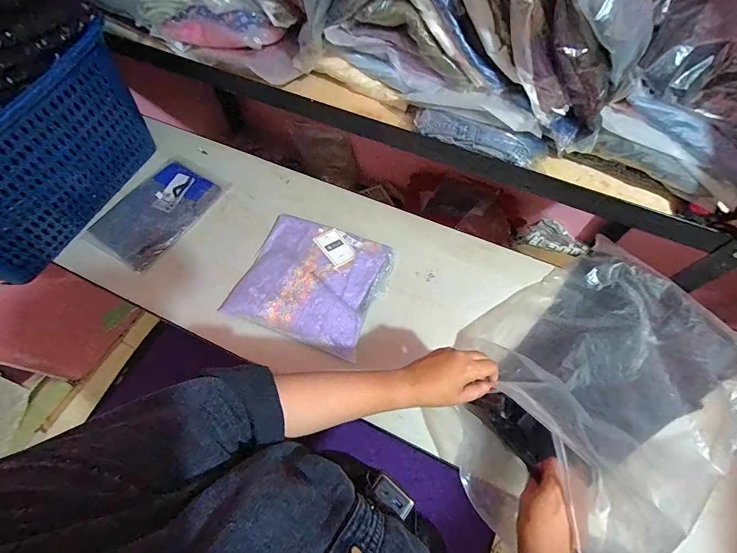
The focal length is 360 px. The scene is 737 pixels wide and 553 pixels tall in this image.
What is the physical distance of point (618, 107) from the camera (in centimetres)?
57.0

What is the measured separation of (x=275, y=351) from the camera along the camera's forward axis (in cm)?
67.9

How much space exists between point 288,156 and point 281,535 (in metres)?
1.352

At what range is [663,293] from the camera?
65.6 centimetres

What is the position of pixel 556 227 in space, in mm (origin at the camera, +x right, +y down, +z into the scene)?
(651, -169, 1240)

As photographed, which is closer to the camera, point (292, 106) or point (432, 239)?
point (432, 239)

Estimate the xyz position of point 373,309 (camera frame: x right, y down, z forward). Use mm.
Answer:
(10, 66, 714)

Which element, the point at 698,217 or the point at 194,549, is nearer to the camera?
the point at 194,549

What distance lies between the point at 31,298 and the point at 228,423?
1150 mm

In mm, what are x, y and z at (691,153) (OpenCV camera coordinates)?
(500, -190, 555)

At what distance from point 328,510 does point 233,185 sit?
74.3cm

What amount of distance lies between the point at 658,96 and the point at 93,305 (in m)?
1.609

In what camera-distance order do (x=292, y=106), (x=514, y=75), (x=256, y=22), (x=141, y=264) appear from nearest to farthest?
(x=514, y=75) < (x=256, y=22) < (x=141, y=264) < (x=292, y=106)

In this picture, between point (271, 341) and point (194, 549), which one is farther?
point (271, 341)

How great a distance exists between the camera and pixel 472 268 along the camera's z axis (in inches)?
30.19

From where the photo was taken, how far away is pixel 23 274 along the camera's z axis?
2.386ft

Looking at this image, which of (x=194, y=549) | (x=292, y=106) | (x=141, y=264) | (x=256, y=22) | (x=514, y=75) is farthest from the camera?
(x=292, y=106)

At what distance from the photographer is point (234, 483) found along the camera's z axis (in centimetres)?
28.9

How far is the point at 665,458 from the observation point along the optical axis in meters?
0.596

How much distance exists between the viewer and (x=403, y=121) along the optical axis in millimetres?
704

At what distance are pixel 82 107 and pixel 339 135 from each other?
2.788 ft

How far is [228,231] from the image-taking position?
0.816 metres

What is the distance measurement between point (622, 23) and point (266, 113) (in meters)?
1.084
